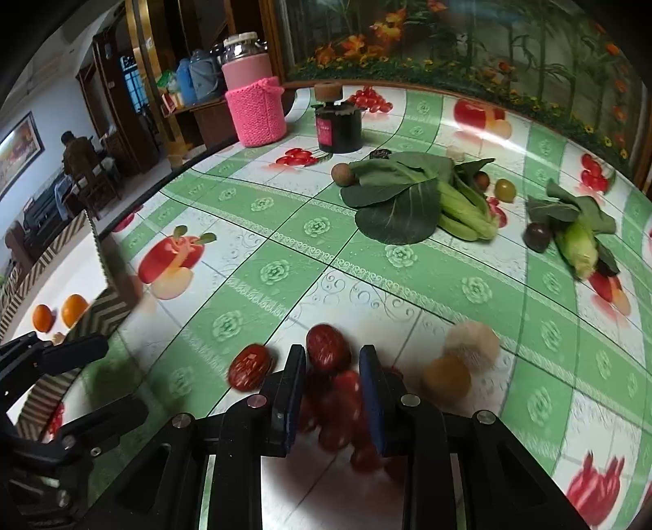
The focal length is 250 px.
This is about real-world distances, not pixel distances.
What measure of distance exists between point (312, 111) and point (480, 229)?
1.311ft

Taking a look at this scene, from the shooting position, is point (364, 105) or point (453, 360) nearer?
point (453, 360)

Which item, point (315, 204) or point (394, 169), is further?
point (315, 204)

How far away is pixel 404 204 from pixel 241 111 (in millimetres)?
280

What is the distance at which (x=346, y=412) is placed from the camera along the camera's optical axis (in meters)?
0.114

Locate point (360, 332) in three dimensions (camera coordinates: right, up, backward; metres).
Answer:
(0.018, -0.024, -0.139)

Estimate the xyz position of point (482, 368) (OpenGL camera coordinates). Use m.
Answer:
(0.074, -0.037, -0.100)

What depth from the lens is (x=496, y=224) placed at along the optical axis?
15.7 centimetres

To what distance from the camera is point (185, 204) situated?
0.824ft

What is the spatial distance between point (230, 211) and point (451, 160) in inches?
9.16

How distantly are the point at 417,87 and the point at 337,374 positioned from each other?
1.102 m

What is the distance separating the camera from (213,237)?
0.203 metres

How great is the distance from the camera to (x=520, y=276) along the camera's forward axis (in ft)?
0.491

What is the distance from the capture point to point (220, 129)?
1148 mm

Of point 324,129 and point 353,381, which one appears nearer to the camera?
point 353,381

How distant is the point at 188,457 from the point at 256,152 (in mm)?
363

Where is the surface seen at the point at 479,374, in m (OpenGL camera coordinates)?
(0.083, -0.046, -0.115)

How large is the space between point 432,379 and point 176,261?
0.695ft

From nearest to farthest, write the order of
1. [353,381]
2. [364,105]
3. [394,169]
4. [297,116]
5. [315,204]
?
[353,381]
[394,169]
[315,204]
[364,105]
[297,116]

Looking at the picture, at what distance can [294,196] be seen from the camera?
0.225m

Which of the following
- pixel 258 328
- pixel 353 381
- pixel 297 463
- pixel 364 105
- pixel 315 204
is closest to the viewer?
pixel 297 463

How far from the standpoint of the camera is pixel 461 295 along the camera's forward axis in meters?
0.146

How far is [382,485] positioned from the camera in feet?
0.294
